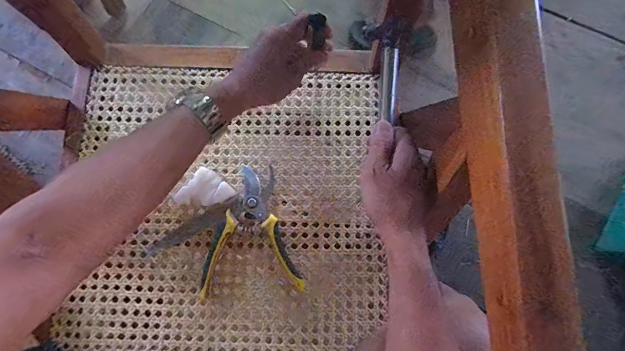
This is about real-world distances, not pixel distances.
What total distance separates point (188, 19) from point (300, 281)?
91.6 cm

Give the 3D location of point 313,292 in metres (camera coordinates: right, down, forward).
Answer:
(0.001, 0.160, 0.463)

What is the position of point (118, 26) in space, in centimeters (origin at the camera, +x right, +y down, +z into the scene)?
(-60.1, -46.4, 105.0)

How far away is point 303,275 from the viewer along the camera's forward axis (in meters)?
0.47

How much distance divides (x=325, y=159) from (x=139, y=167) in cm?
26.0

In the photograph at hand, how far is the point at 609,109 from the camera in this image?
1.04m

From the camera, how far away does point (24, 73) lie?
1.03 m

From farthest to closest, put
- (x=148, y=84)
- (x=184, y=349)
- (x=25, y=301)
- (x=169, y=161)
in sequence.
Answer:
(x=148, y=84)
(x=184, y=349)
(x=169, y=161)
(x=25, y=301)

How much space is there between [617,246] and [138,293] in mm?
1131

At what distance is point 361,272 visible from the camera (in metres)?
0.47

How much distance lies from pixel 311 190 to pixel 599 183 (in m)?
1.02

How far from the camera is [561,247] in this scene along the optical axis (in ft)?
0.71

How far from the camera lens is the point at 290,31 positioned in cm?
38.6

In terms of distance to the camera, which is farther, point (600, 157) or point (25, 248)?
point (600, 157)

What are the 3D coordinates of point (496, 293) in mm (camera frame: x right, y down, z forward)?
(129, 83, 236)

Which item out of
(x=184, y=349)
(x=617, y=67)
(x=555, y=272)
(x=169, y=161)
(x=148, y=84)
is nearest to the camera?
(x=555, y=272)

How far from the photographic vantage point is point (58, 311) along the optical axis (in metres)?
0.46

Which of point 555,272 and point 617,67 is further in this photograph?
point 617,67

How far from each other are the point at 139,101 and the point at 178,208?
0.18 metres

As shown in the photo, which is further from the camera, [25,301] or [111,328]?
[111,328]

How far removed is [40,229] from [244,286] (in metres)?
0.26

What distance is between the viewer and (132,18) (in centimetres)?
105.3

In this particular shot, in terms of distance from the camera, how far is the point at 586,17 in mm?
1115
